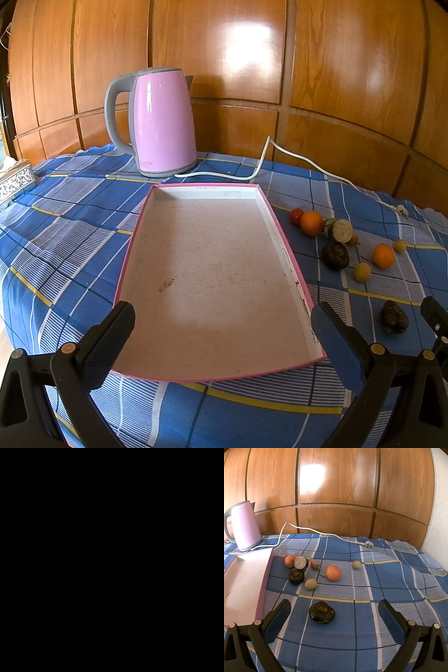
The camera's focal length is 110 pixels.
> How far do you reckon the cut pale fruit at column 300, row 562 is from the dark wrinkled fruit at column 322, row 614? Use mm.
Roughly 153 millimeters in a straight line.
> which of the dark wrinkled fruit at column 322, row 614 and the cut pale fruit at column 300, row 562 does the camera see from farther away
The cut pale fruit lies farther out.
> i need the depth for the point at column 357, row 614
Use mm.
Roughly 189 millimeters from the viewpoint.
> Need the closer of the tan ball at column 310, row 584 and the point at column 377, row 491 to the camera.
Closer: the tan ball at column 310, row 584
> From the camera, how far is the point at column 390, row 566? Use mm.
It's roughly 317 millimeters from the lens.
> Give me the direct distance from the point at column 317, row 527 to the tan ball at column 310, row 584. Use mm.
Straight line: 375 millimeters.
